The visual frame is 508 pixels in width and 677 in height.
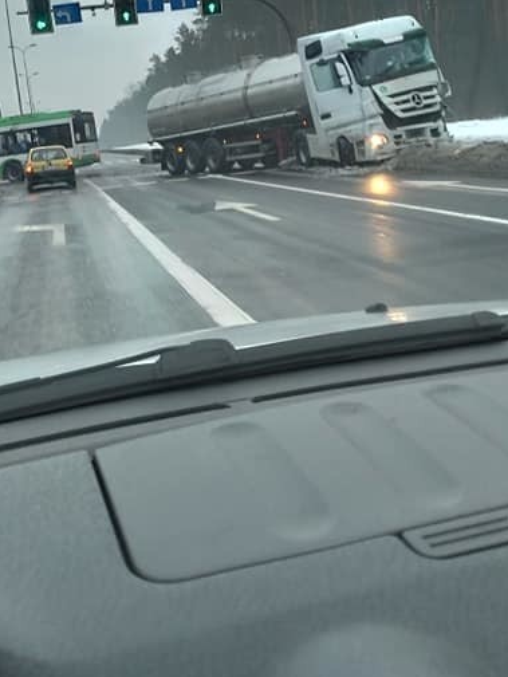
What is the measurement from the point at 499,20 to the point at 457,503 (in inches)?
2441

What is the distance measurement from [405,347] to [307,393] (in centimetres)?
47

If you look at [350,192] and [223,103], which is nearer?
[350,192]

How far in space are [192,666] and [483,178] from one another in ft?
74.7

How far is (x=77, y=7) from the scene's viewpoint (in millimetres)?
43150

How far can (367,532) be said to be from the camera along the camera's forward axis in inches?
71.4

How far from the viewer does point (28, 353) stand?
8.06 m

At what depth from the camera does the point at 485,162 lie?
25131 mm

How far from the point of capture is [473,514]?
6.11ft

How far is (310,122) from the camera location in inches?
1318

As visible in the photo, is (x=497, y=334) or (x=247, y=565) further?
(x=497, y=334)

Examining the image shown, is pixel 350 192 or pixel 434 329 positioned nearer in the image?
pixel 434 329

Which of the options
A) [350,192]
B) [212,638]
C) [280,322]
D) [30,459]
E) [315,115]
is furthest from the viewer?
[315,115]

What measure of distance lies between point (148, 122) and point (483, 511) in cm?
4750

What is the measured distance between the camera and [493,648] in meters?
1.64

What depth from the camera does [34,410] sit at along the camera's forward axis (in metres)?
2.62

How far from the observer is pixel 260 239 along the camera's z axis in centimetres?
1518

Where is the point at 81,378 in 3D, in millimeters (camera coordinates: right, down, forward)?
(-434, 100, 2798)

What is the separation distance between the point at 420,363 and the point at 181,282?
8.80 metres

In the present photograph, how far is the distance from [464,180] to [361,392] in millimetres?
21684

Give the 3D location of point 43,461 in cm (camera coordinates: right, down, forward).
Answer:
(-41, 24, 219)

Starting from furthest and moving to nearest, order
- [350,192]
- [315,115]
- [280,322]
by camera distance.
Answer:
1. [315,115]
2. [350,192]
3. [280,322]

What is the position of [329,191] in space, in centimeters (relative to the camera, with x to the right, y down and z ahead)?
(165, -323, 2424)
